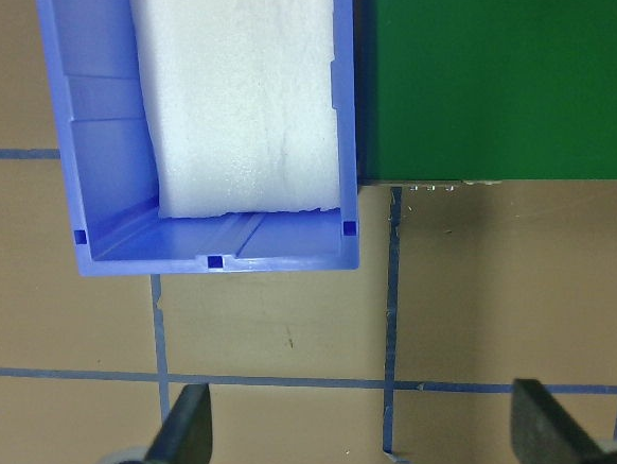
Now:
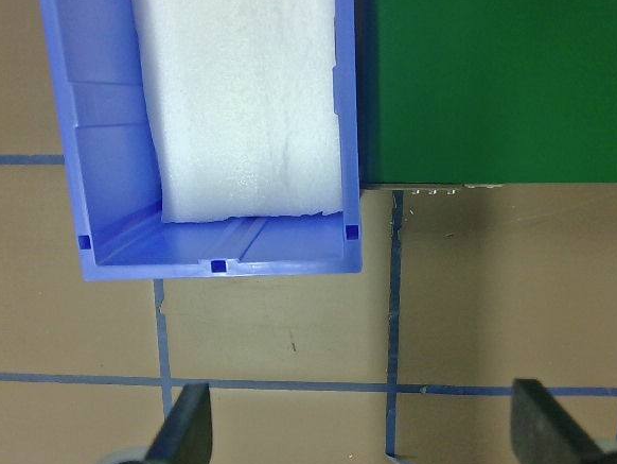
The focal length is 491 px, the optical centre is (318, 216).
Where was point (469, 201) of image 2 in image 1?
[467, 198]
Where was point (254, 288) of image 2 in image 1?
[252, 284]
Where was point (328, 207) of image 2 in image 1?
[326, 203]
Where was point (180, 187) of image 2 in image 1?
[177, 182]
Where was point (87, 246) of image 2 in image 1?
[83, 241]
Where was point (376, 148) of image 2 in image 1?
[375, 143]
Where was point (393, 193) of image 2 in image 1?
[392, 190]
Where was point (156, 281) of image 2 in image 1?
[153, 277]
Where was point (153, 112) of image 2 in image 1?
[150, 106]
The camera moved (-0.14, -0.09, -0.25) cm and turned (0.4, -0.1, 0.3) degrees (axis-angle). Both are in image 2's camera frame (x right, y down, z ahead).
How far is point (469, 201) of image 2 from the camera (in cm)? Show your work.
In image 1: (467, 198)
Lens distortion: small
Without the rotation = (467, 198) rotated by (-0.4, 0.1, -0.3) degrees = (468, 201)
Shift in x = 468 - 469 = -1 px, too small to triangulate
Depth by eye ~ 46.1 cm
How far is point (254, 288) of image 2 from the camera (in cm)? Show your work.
In image 1: (252, 284)
Lens distortion: small
Without the rotation = (252, 284) rotated by (-0.4, 0.1, -0.3) degrees = (253, 288)
Shift in x = 253 - 254 = -1 px, too small to triangulate
Depth by eye ~ 49.3 cm
